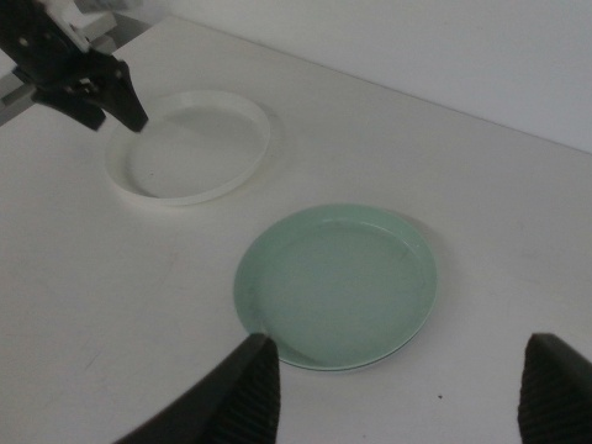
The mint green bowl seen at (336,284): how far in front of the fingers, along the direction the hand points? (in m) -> 0.368 m
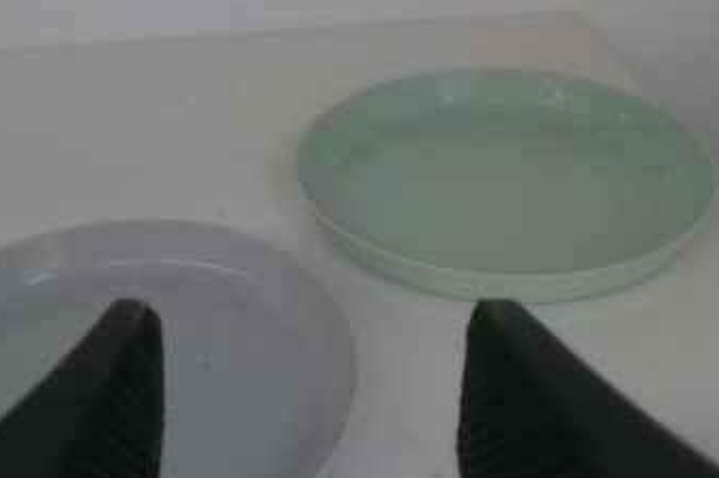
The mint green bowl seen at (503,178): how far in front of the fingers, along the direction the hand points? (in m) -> 0.325 m
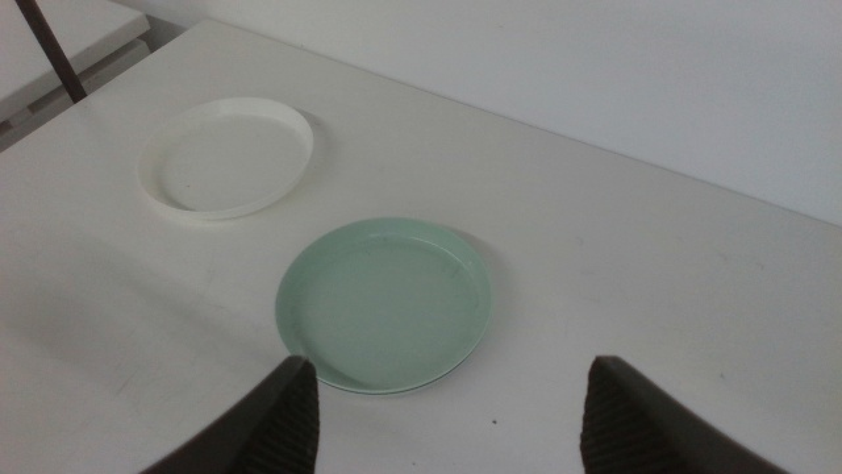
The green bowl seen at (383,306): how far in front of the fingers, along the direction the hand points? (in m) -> 0.365 m
